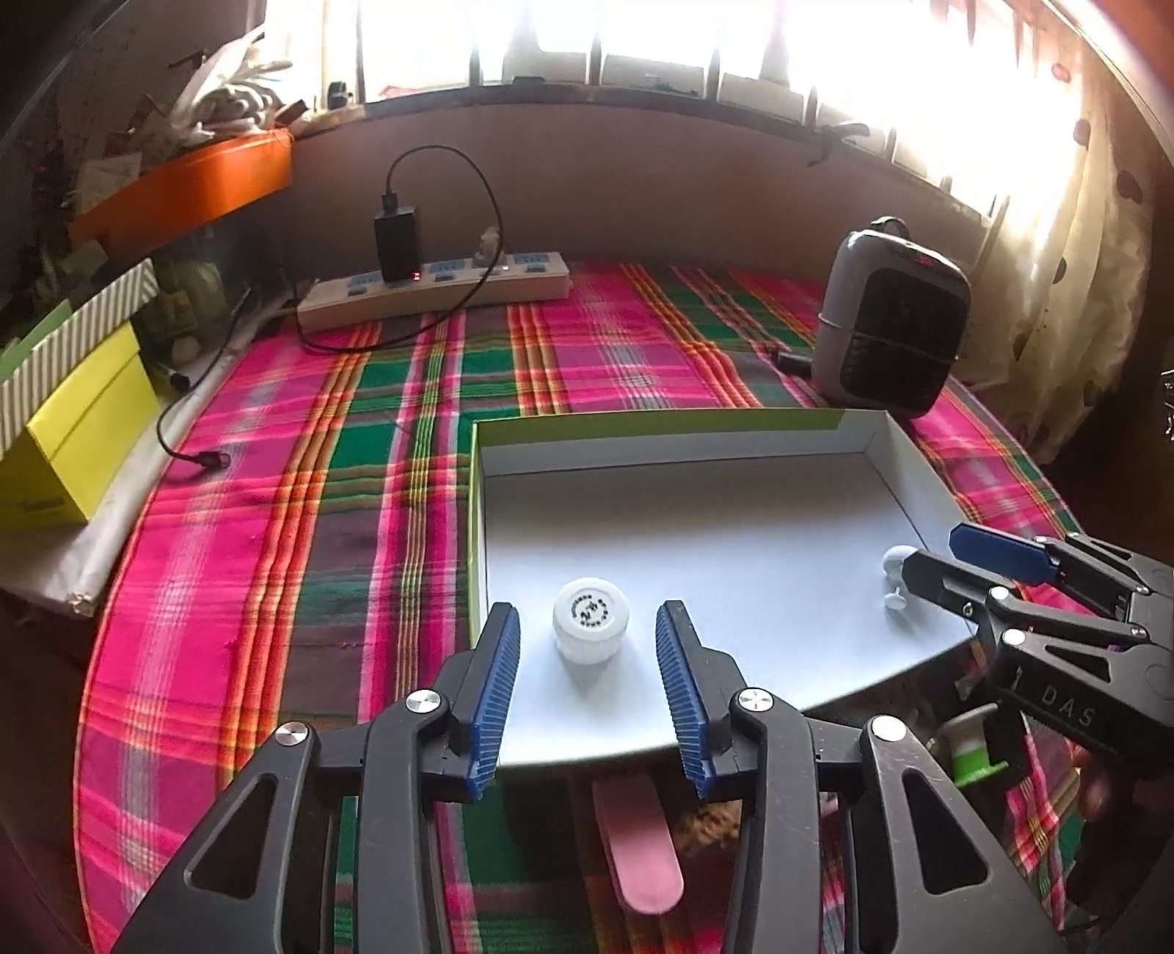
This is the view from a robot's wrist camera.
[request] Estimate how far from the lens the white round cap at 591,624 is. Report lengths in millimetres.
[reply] 151 mm
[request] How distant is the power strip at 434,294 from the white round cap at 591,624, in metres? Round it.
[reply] 0.33 m
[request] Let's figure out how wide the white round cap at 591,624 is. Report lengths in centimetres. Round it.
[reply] 3 cm
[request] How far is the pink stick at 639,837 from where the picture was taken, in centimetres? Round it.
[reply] 10 cm
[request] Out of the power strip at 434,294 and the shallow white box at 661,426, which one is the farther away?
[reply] the power strip
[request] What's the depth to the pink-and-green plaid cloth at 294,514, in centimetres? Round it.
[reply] 20 cm
